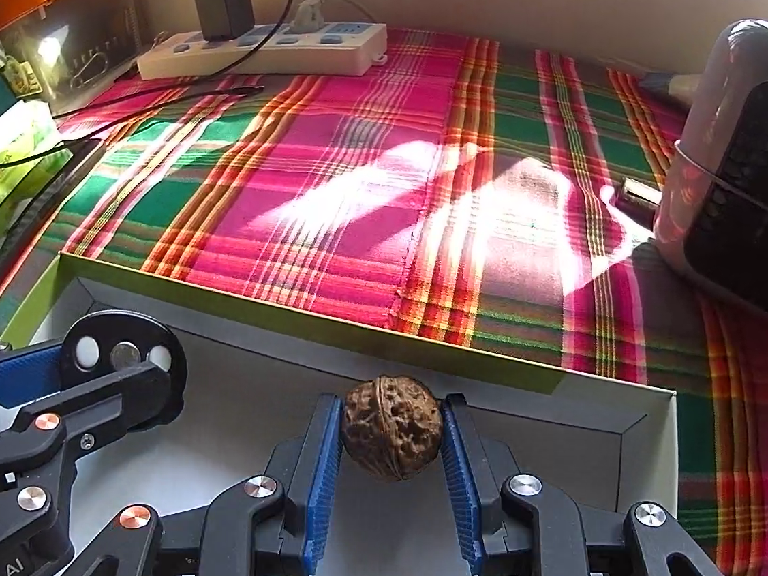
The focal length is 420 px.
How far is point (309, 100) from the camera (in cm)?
27.6
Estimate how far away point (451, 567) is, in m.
0.108
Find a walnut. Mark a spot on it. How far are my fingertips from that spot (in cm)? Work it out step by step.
Where the fingertips would meet: pixel (389, 417), depth ~ 12.9 cm
Walnut: pixel (391, 433), depth ~ 10.4 cm
Ahead = object depth - fingertip depth = 10.4 - 12.9 = -2.5 cm
Right of the fingertips ~ 0.0 cm
Down from the fingertips ~ -0.3 cm
Distance = sqrt(ahead**2 + right**2 + down**2) = sqrt((-2.5)**2 + 0.0**2 + (-0.3)**2) = 2.5 cm
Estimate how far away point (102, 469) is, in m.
0.123
